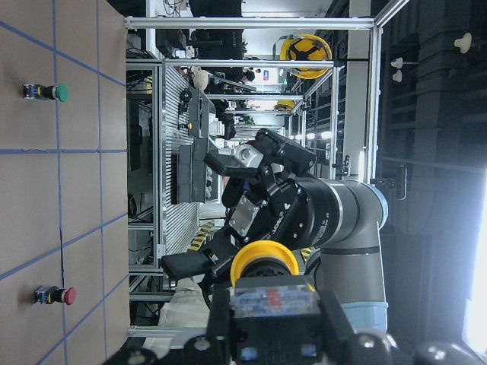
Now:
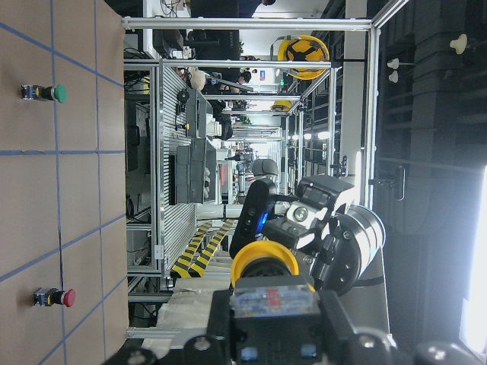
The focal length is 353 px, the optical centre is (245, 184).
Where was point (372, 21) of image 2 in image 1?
[374, 20]
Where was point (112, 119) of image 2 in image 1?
[114, 119]
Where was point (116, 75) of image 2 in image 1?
[118, 75]
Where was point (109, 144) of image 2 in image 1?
[110, 144]
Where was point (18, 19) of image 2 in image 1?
[20, 18]
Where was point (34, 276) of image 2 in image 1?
[35, 274]
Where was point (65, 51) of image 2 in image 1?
[67, 50]
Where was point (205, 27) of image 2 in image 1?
[207, 27]
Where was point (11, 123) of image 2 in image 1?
[13, 122]
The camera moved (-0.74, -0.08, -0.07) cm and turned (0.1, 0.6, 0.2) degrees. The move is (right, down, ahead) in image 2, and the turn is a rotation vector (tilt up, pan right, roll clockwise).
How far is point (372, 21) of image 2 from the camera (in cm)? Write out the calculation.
Same point in image 1: (374, 20)
Lens distortion: small
Corrected for the turn = (374, 20) rotated by (-0.1, -0.6, -0.2) degrees = (369, 21)
Shift in x = 369 - 372 = -3 px, too small to triangulate
Depth ≈ 105.9 cm
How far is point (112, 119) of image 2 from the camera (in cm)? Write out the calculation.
Same point in image 1: (114, 119)
Lens distortion: small
Corrected for the turn = (114, 119) rotated by (-0.1, -0.6, -0.2) degrees = (110, 120)
Shift in x = 110 - 112 = -2 px, too small to triangulate
Depth ≈ 119.1 cm
